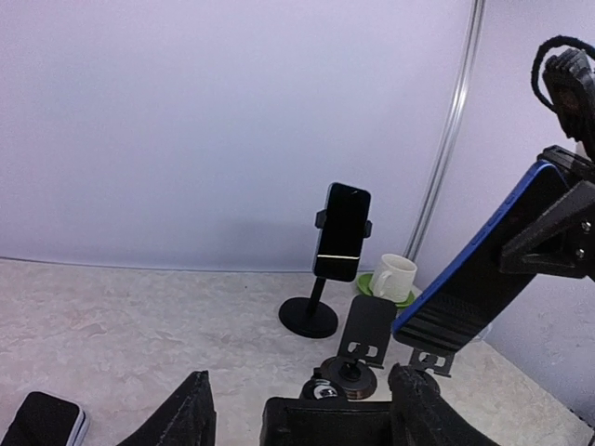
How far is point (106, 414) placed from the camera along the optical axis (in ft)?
0.952

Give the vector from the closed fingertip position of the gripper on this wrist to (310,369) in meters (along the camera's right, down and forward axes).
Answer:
(0.018, 0.173, 0.378)

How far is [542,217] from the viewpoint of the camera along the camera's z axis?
0.507 feet

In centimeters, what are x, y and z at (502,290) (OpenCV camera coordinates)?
(13.3, 4.3, 18.3)

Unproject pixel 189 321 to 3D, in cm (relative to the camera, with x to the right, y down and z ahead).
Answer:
(-18.0, 16.1, 50.4)

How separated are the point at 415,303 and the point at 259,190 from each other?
1.769 ft

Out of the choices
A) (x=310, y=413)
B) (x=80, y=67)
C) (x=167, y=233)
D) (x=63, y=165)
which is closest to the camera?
(x=310, y=413)

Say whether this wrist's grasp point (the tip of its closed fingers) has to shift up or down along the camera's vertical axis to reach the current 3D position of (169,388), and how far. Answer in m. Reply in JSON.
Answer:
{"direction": "down", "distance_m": 0.162}

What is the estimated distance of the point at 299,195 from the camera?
73.8cm

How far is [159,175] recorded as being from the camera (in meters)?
0.589

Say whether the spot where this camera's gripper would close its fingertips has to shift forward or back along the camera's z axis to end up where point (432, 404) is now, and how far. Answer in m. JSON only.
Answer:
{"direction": "back", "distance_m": 0.026}

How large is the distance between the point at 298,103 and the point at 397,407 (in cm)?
64.8

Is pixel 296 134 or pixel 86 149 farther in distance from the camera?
pixel 296 134

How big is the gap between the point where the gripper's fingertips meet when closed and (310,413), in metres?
0.057

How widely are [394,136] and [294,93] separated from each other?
297 mm

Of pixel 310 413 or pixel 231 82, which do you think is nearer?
pixel 310 413

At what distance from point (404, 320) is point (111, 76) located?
58.9 cm

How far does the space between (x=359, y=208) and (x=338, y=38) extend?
1.316ft

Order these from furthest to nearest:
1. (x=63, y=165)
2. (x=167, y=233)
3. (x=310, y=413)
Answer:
(x=167, y=233), (x=63, y=165), (x=310, y=413)

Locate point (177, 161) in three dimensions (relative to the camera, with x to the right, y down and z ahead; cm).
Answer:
(-23.3, -12.0, 59.6)

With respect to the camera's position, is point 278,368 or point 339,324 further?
point 339,324

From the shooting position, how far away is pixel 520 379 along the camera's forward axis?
0.519 m

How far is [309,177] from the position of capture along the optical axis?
733 millimetres

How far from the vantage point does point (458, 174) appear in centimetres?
84.9

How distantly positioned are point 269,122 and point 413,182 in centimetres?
45.6

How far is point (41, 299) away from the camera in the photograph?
1.376 feet

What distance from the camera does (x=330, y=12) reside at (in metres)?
0.600
